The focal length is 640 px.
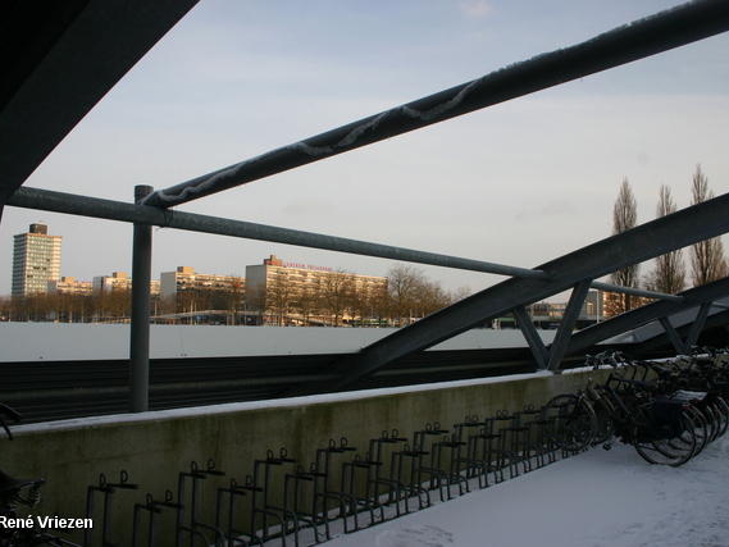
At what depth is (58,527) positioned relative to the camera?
145 inches

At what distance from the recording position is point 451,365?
14.3 meters

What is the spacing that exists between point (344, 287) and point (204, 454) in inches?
1566

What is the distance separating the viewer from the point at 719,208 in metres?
8.03

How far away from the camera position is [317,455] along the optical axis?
5.09 metres

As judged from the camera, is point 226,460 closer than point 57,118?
No

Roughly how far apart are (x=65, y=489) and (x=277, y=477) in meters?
1.59

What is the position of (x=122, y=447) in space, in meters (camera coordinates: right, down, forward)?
(-1.52, 1.10, 4.09)

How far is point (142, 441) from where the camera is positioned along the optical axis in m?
4.20

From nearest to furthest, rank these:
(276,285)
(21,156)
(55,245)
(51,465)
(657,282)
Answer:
(21,156)
(51,465)
(657,282)
(276,285)
(55,245)

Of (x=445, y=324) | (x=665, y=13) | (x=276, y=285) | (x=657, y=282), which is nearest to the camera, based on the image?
(x=665, y=13)

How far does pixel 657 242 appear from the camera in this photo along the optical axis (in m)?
8.41

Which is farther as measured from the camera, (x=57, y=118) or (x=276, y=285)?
(x=276, y=285)

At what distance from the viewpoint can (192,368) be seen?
9.21m

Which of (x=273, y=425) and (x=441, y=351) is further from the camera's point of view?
(x=441, y=351)

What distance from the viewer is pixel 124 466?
13.4 ft

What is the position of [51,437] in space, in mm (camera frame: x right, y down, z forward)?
(-1809, 950, 3775)

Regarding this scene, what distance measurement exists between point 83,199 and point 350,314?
3918 cm

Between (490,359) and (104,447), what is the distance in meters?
11.7

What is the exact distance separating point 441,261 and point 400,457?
2277 millimetres

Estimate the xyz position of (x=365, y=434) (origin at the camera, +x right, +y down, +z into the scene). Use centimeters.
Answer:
(1, 142, 568)

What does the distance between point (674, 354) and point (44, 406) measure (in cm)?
2140

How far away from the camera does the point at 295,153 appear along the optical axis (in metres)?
3.79
